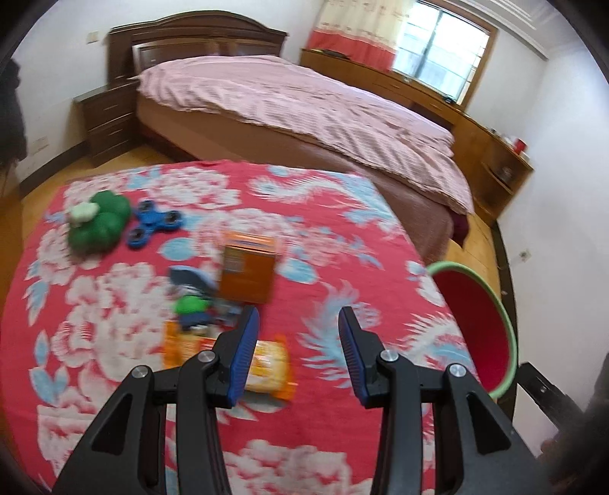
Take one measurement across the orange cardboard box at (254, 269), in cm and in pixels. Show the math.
Physical size ~ 4.0 cm
Edges: (221, 264), (275, 273)
Size in pixels = sqrt((275 - 221)**2 + (273 - 264)**2) = 55 px
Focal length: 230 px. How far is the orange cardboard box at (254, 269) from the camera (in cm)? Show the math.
Depth = focal length * physical size / size in pixels = 230 * 4.0 / 55 = 16.7 cm
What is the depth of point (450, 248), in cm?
133.2
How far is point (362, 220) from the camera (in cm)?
32.2
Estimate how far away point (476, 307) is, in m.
0.353
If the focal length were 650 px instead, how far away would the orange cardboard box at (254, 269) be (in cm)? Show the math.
Depth = focal length * physical size / size in pixels = 650 * 4.0 / 55 = 47.3 cm
